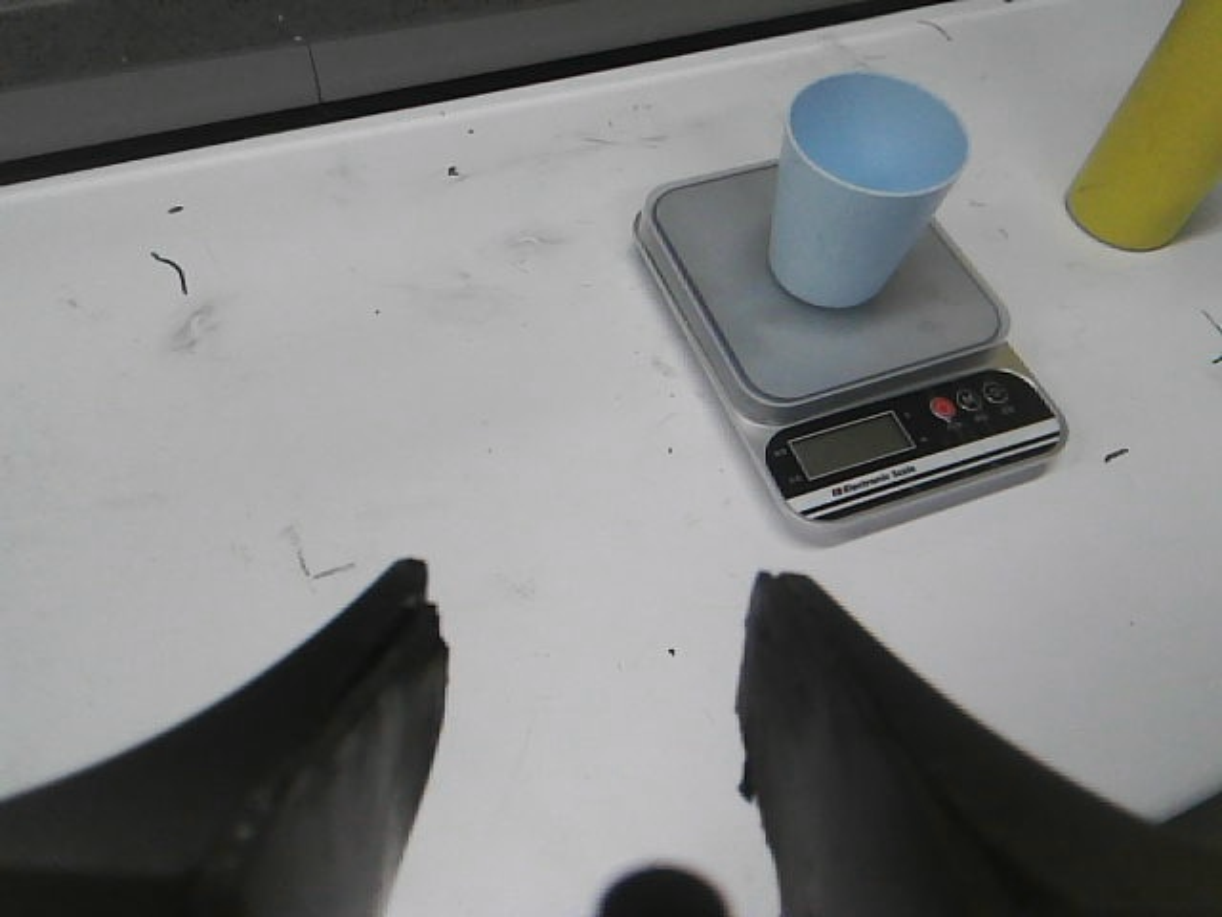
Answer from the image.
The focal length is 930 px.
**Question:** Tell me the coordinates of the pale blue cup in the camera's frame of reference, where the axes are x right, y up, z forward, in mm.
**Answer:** 118, 120, 423

